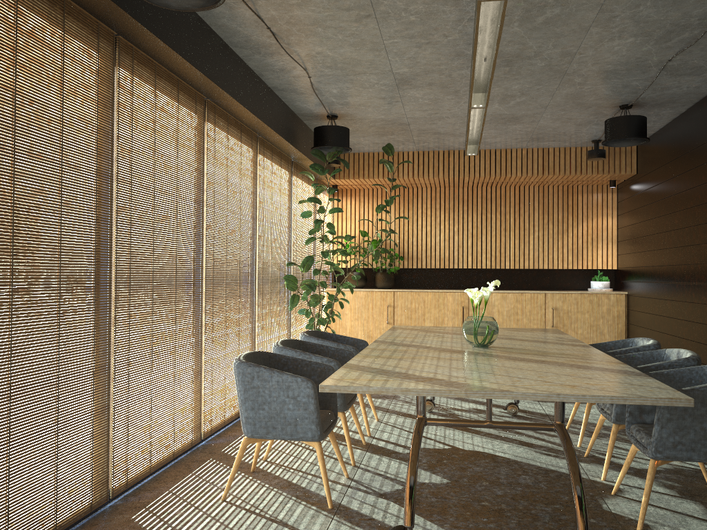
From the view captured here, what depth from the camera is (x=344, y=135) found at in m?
7.52

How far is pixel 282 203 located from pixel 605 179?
17.3ft

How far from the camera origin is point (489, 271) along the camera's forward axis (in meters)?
10.9

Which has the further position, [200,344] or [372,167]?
[372,167]

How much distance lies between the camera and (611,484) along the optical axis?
4441 mm

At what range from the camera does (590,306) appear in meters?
9.79

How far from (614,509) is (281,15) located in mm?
4222

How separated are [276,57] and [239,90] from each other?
0.46 metres

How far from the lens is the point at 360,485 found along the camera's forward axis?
4373 mm

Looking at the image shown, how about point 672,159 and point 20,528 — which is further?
point 672,159

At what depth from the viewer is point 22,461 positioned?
317 centimetres

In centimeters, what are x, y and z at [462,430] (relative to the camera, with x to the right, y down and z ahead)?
(106, 161, 594)

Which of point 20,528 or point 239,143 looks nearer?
point 20,528

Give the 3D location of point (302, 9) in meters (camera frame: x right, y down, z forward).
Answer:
(-0.39, -1.92, 4.59)

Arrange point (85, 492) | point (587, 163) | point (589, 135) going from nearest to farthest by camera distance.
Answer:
point (85, 492) → point (589, 135) → point (587, 163)

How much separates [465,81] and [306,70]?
5.36 ft

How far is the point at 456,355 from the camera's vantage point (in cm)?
441

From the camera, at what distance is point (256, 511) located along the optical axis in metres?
3.88

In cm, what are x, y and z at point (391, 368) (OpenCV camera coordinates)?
(23, 64, 379)

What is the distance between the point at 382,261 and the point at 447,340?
220 inches

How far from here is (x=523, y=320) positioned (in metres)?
9.96

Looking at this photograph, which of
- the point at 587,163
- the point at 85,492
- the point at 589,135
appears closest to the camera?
the point at 85,492

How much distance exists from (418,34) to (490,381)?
3074 millimetres
